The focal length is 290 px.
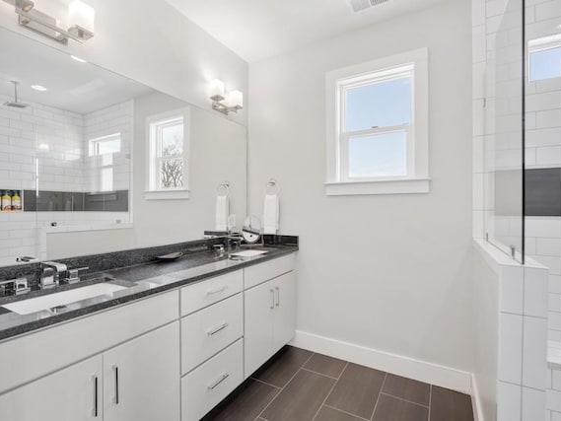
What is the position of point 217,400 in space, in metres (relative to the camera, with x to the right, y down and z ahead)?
(-0.37, 1.11, 1.70)

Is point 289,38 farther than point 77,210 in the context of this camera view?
Yes

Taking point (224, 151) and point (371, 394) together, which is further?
point (224, 151)

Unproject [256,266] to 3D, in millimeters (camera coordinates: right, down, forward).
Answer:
(-167, 401, 2072)

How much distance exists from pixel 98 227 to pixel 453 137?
2365 millimetres

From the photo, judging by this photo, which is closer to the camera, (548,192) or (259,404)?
(548,192)

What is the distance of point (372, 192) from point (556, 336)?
1437mm

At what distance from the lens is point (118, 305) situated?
3.95 feet

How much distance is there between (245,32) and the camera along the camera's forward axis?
2407 millimetres

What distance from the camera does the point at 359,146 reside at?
2417mm

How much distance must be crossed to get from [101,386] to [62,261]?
74cm

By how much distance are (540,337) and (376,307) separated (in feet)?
4.39

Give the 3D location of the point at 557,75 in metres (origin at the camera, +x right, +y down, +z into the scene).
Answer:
(1.21, -0.59, 1.26)

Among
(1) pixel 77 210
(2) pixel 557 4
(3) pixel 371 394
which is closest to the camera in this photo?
(2) pixel 557 4

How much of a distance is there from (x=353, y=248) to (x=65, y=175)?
6.48 ft

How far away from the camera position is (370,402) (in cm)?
186

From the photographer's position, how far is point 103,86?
1.73 m

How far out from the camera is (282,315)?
2391mm

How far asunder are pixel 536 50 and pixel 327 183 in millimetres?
1464

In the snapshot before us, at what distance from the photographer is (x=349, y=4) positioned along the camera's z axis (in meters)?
2.06

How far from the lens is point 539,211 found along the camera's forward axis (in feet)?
4.06

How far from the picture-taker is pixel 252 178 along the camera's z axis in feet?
9.42

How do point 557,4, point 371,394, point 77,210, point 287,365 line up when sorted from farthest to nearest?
point 287,365 → point 371,394 → point 77,210 → point 557,4
